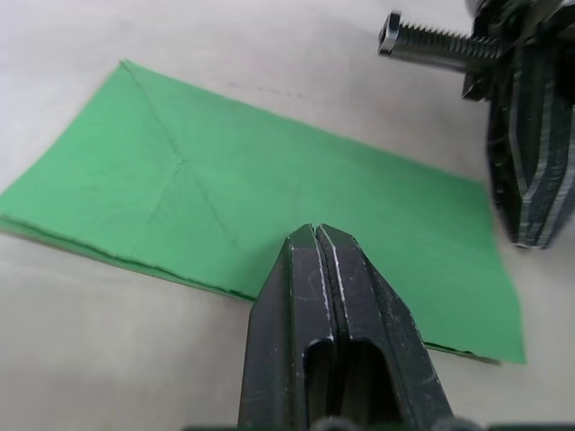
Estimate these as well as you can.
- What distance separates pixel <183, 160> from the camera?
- 0.108m.
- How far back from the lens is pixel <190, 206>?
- 0.099m.
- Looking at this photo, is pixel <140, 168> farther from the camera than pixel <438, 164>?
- No.
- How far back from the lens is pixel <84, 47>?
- 0.128m.
